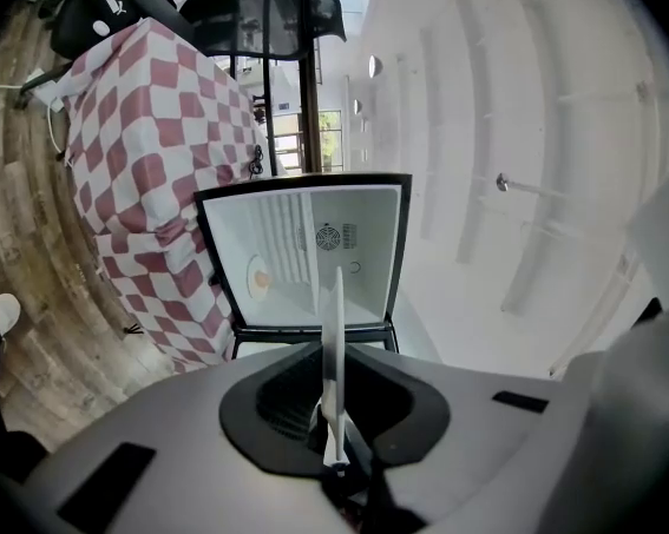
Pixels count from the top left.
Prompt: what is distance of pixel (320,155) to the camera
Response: Somewhere near 72 cm.

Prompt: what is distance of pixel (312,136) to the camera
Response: Somewhere near 68 cm.

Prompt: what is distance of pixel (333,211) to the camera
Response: Somewhere near 53 cm.

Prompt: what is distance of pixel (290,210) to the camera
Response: Somewhere near 52 cm.

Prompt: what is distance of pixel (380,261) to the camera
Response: Somewhere near 46 cm.

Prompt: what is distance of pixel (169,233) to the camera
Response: Somewhere near 26 cm.

